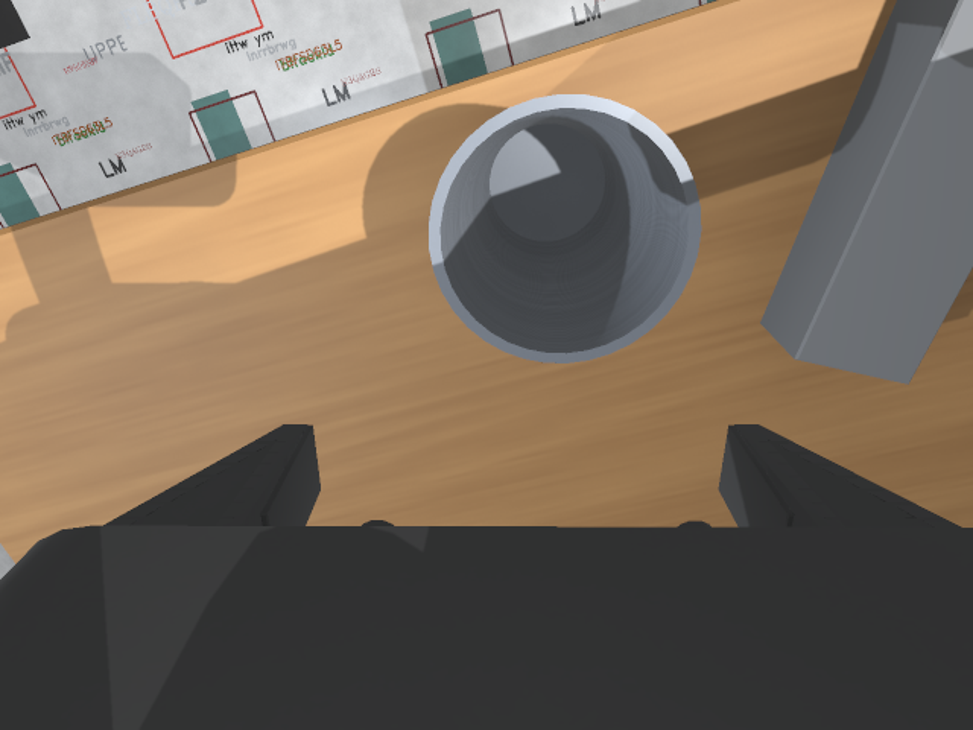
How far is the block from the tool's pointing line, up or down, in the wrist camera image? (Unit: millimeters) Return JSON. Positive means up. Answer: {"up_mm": 26}
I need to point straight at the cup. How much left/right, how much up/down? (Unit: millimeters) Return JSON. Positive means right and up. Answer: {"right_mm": 21, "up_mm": 12}
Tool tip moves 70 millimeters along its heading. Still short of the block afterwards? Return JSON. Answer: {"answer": true}
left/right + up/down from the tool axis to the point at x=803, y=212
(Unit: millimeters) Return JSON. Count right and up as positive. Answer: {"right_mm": 108, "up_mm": 18}
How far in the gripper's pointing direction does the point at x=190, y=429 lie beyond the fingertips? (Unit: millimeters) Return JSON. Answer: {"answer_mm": 149}
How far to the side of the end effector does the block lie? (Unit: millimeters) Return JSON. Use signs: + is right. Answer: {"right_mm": 118}
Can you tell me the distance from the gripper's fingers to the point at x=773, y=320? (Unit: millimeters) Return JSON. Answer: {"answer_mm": 168}
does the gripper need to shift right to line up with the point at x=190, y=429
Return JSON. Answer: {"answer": false}
